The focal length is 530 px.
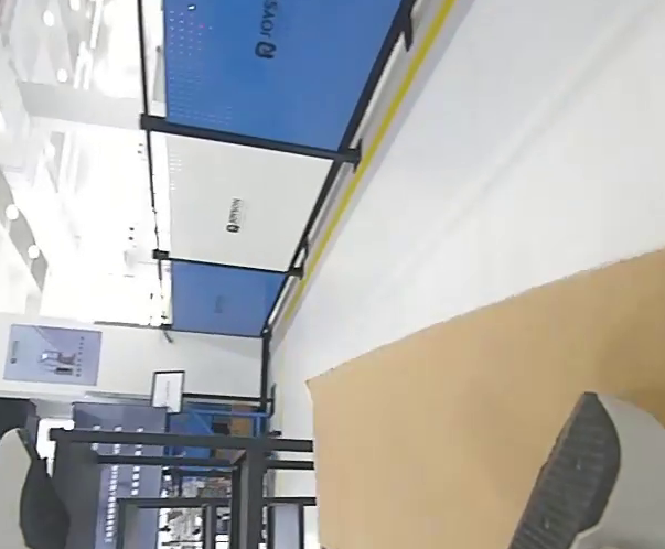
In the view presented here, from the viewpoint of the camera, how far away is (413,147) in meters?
2.26

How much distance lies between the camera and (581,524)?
75mm

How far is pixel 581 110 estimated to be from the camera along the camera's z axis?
135.3 cm

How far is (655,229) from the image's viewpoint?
1064 millimetres

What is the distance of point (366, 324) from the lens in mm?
2505

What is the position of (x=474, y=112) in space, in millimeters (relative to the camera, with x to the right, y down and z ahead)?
(464, -514, 1849)

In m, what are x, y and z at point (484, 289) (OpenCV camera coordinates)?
(0.459, 0.060, 1.633)

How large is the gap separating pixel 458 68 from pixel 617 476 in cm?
209.8

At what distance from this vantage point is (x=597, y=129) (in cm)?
129.1

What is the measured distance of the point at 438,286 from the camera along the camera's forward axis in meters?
1.91

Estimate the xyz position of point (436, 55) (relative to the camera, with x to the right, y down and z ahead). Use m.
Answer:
(0.394, -0.820, 2.187)

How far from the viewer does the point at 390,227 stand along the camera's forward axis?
2378 mm

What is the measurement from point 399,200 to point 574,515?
228.8 centimetres

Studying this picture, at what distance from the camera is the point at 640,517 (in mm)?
73
